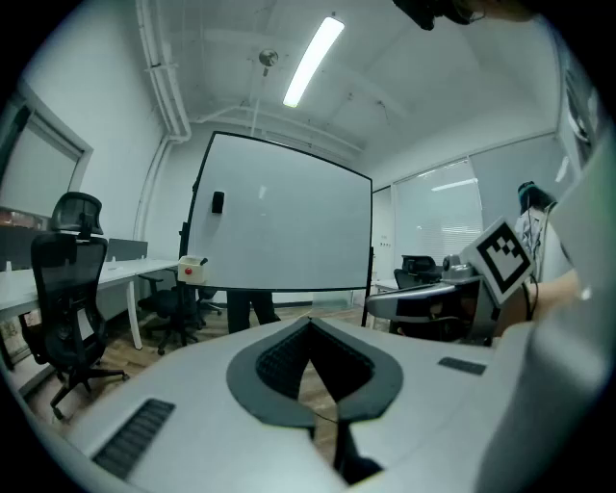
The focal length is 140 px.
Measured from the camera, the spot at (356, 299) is 279.5 cm away.
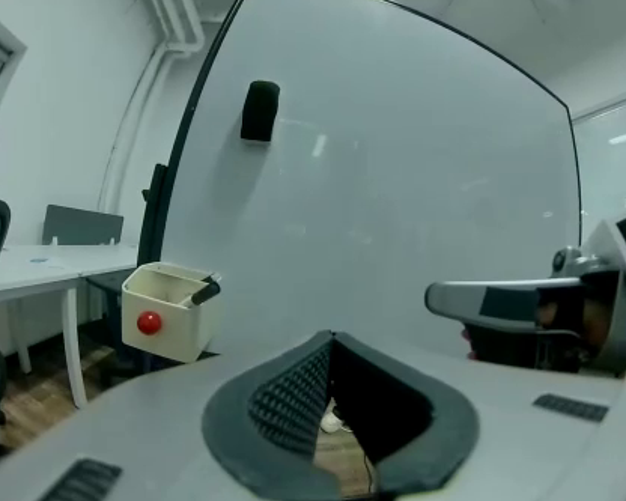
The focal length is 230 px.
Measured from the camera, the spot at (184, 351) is 27.9 cm away.
